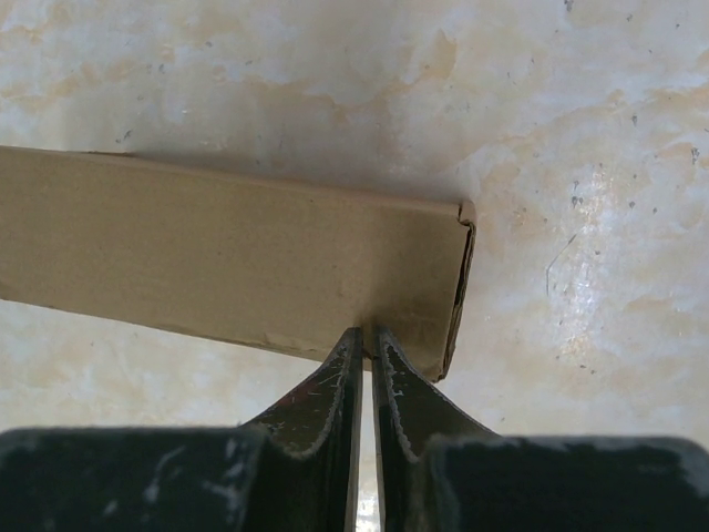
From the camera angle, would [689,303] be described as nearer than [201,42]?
Yes

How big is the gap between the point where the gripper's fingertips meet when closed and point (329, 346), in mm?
13

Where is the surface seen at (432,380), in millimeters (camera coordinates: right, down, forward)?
(24, 35, 146)

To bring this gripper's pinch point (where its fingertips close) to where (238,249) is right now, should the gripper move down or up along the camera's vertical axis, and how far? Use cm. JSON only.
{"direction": "up", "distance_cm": 2.6}

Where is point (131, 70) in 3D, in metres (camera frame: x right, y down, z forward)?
(-0.113, -0.099, 0.249)

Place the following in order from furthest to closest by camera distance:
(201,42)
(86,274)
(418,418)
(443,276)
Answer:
(201,42) > (86,274) > (443,276) > (418,418)

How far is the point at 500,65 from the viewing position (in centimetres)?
20.9

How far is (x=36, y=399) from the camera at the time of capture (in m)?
0.310

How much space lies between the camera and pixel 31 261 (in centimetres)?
16.5

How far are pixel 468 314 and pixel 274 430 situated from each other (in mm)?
176

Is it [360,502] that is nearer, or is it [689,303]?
[360,502]

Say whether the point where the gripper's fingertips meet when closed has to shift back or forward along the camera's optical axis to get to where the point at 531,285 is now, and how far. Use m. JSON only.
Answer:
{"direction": "forward", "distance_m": 0.077}

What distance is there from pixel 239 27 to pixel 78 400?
0.240 meters

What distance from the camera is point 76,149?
0.871 ft

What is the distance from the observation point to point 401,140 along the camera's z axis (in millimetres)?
225

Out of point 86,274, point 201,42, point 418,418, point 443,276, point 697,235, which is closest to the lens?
point 418,418

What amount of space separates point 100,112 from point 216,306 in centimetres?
16.5

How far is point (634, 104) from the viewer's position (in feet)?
0.654

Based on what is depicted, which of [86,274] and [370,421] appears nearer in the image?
[370,421]

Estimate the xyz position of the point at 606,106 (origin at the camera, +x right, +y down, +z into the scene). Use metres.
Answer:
(0.110, -0.069, 0.202)

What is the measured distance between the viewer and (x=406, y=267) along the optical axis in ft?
0.470

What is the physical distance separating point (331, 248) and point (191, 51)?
6.09 inches

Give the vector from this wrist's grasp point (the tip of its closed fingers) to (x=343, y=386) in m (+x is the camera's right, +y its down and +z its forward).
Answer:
(-0.007, 0.002, -0.053)

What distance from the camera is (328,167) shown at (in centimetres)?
23.6

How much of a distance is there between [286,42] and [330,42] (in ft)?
0.071

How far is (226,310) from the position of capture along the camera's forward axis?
155 mm

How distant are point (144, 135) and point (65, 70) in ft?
0.177
